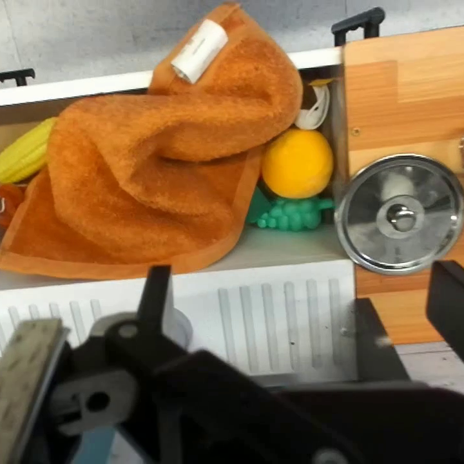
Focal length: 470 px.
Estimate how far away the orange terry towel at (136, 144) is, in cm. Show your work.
True size ~ 16.5 cm
Endpoints: (64, 110), (250, 199)
Size in the image = sqrt((250 - 64)**2 + (199 - 110)**2) = 206 px
Distance = focal length * true size / size in the image = 470 * 16.5 / 206 = 37.6 cm
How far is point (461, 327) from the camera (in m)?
0.132
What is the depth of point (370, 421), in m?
0.083
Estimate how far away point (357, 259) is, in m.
0.360
